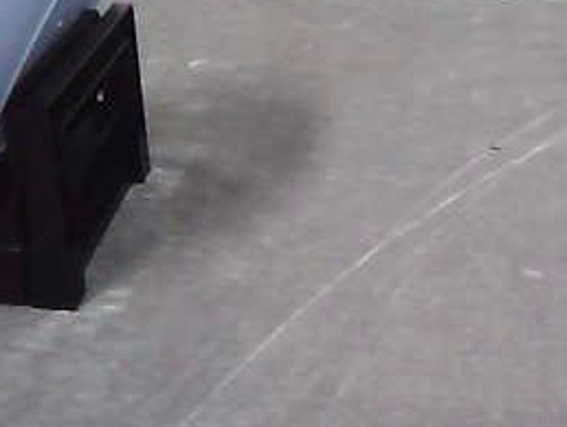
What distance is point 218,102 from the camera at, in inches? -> 21.8 inches
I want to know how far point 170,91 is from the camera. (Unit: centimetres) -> 56.7 centimetres
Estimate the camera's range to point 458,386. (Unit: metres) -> 0.336 metres
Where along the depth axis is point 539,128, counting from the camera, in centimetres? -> 53.2 centimetres
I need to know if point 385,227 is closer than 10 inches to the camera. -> No
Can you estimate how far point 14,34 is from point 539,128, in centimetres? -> 30.7 centimetres
